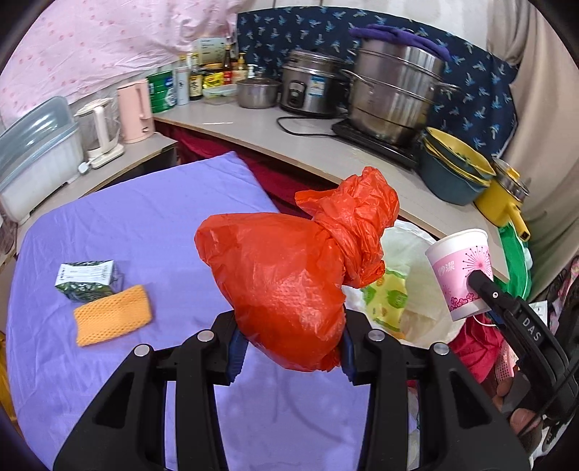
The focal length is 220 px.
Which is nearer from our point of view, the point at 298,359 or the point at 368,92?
the point at 298,359

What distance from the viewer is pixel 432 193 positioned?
508mm

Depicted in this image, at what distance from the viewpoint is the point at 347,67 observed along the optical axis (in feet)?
2.248

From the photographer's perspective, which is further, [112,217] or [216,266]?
[112,217]

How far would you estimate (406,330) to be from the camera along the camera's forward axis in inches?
17.02

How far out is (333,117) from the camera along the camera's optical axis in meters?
0.788

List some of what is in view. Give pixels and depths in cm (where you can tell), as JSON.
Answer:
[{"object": "purple table", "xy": [127, 232], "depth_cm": 33.4}, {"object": "cup", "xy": [461, 272], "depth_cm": 16.8}, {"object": "pink kettle", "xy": [136, 111], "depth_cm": 57.7}, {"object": "knotted orange plastic bag", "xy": [290, 283], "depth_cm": 7.9}, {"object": "curved counter", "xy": [326, 159], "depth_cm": 52.6}, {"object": "yellow pot", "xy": [507, 203]}]

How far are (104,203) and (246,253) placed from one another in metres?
0.505

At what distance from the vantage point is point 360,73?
47.9 cm

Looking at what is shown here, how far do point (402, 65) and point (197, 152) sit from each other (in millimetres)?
704

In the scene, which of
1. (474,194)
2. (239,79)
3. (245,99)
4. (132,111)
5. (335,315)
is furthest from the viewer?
(239,79)

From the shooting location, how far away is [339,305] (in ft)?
0.261

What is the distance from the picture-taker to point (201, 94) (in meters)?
0.863

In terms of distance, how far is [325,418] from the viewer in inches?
7.70

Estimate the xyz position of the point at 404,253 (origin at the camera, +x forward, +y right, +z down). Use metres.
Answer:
(0.431, 0.242, 0.039)

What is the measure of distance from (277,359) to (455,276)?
18.9 cm

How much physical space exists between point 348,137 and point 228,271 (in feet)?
2.074

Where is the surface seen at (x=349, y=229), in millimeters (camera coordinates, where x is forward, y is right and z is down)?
(101, 27, -3)
